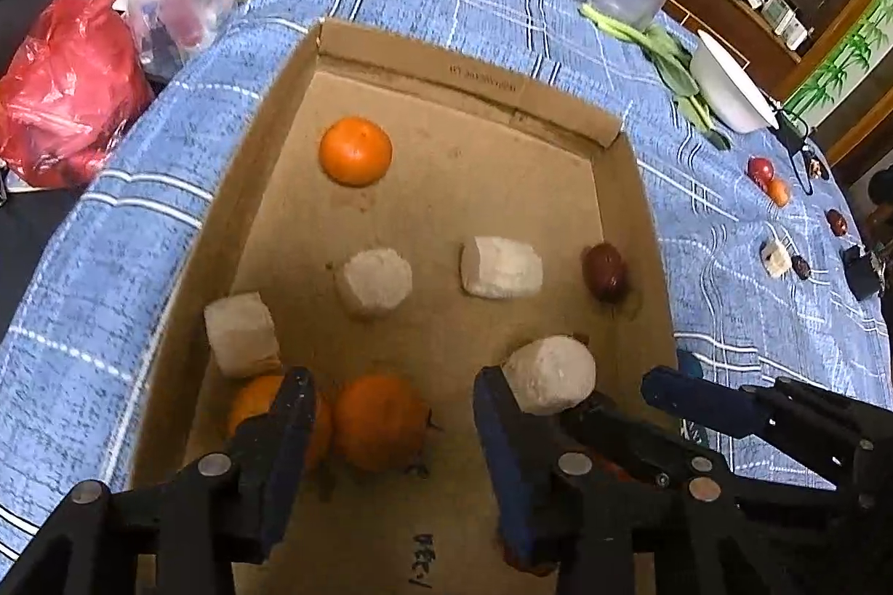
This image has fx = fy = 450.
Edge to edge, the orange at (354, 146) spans 33 mm.
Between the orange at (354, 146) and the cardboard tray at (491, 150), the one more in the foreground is the orange.
